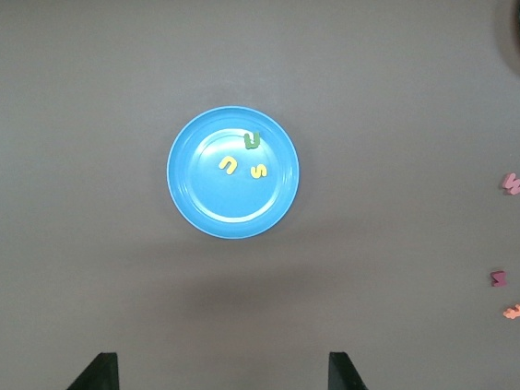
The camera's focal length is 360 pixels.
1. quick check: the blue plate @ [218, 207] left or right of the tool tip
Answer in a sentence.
To bring the tool in line with the blue plate @ [218, 207], nudge it left.
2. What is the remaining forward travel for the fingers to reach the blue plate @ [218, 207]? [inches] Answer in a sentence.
Looking down the gripper's axis, the fingertips are behind the blue plate @ [218, 207] by 15.7 inches.
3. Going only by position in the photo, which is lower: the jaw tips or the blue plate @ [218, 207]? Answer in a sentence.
In the photo, the jaw tips appear lower than the blue plate @ [218, 207].
